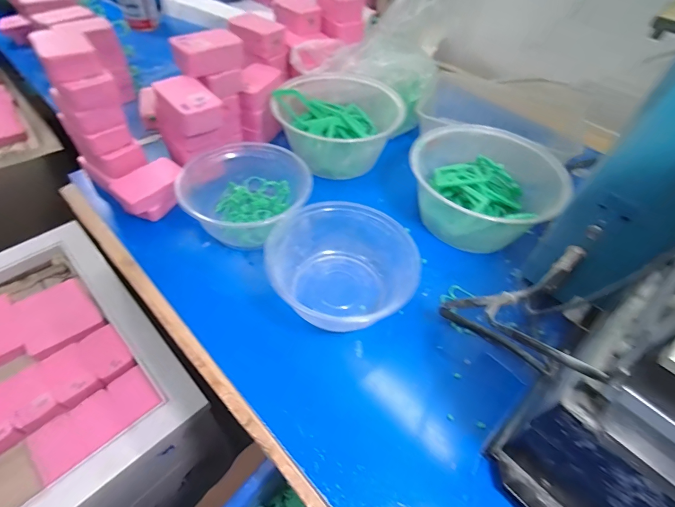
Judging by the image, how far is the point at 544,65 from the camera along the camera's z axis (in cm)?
67.8

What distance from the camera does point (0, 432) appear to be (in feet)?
1.385

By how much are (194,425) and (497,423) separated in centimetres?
36.0

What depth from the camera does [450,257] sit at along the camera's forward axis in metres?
0.423

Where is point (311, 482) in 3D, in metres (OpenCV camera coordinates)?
(-0.019, 0.164, 0.267)

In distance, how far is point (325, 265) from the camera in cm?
38.7

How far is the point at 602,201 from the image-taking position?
291mm

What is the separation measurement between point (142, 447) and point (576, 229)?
490 millimetres

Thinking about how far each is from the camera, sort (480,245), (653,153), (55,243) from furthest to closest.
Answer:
(55,243) → (480,245) → (653,153)

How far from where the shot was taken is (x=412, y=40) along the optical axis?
0.589m

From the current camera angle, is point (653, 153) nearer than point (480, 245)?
Yes

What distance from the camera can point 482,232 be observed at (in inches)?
15.77

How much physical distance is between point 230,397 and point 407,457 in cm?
14.7

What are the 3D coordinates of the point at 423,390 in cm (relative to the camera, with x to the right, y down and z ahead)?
(7.3, 11.7, 31.7)

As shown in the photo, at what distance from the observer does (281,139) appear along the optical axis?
0.545 meters

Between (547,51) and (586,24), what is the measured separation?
0.290ft

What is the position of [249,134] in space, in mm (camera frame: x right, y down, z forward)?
(-118, -161, 501)

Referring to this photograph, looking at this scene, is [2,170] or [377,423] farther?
[2,170]

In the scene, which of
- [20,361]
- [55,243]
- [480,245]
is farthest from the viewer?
[55,243]

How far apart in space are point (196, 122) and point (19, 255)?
41.1 centimetres

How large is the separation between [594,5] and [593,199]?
0.460 meters

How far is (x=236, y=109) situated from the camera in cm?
46.9

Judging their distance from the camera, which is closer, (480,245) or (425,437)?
(425,437)
